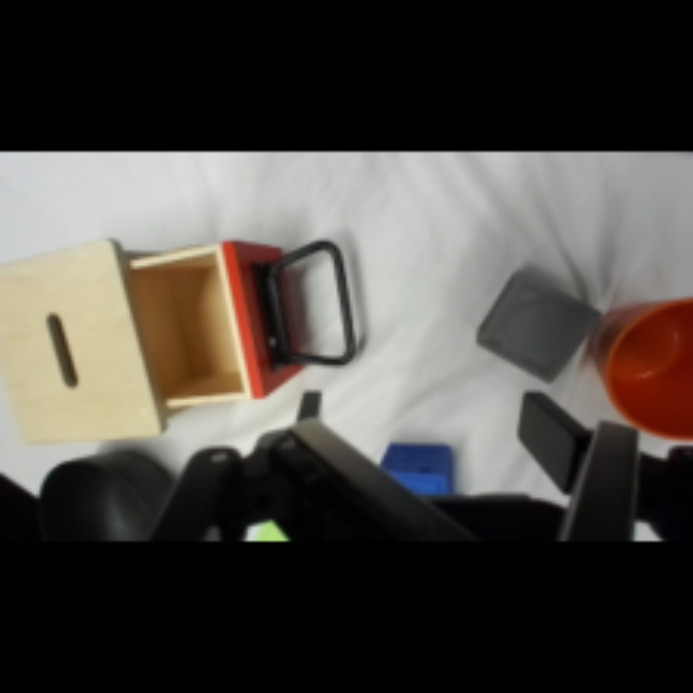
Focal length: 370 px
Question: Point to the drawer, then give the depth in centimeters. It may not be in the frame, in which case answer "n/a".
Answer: [208, 329], 37.7 cm

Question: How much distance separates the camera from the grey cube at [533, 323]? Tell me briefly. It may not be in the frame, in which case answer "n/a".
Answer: Its depth is about 26.6 cm.

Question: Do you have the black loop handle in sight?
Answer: Yes

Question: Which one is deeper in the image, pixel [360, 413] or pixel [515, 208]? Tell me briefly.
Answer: Pixel [360, 413] is the farther one.

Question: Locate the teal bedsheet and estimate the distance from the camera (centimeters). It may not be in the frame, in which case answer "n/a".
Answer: n/a

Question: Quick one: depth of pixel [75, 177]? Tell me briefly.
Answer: 39.9 cm from the camera.

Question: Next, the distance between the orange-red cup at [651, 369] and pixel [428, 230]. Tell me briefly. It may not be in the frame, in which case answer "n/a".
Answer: It's about 19.9 cm.

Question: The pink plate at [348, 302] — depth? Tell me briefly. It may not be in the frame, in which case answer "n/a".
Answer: n/a

